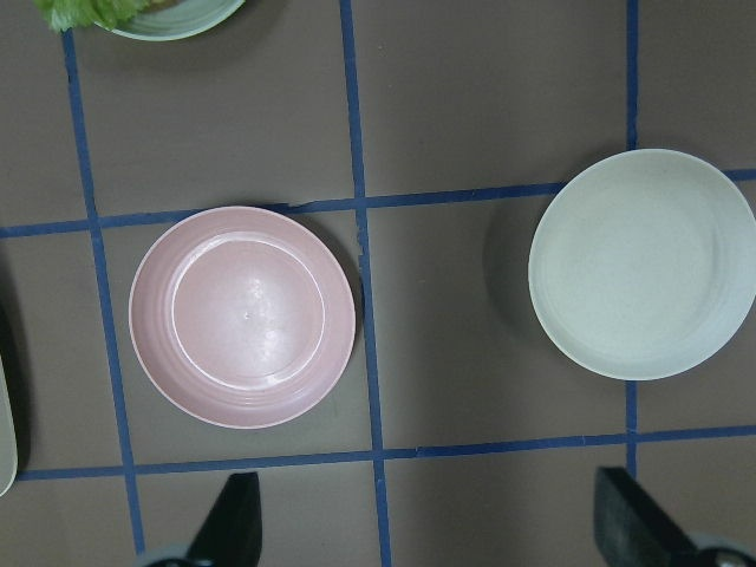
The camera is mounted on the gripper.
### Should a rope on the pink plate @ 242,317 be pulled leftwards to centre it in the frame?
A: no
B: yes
A

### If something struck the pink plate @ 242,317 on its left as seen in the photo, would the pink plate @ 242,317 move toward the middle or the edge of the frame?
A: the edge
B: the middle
B

